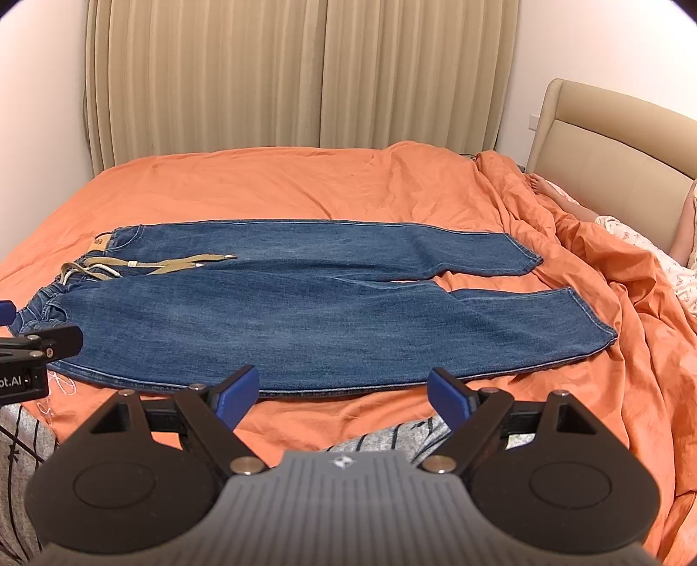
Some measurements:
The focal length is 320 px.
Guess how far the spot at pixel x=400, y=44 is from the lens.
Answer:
53.7 in
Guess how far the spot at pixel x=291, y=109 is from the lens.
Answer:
57.7 in
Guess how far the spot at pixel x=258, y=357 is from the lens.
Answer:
14.2 in
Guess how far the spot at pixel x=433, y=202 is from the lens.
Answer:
30.9 in
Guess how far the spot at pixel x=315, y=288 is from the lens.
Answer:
18.2 in
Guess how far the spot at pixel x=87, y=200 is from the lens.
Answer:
26.1 in
